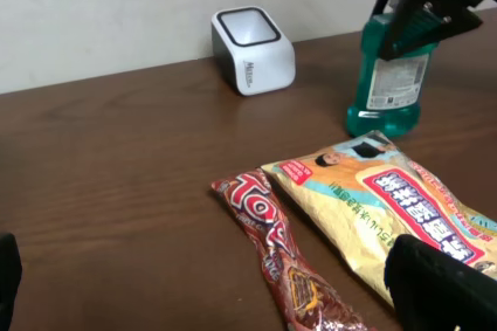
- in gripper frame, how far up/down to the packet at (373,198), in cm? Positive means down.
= 10.4
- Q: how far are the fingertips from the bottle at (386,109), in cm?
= 36.3
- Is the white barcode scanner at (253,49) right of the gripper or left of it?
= right
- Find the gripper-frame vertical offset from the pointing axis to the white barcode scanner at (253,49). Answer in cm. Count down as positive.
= 6.2
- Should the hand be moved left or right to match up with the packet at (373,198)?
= right
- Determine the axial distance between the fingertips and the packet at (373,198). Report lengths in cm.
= 15.8
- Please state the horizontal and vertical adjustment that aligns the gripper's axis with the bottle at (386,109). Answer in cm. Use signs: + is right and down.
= (19.5, 9.1)
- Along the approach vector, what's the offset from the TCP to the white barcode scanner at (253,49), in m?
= 0.416
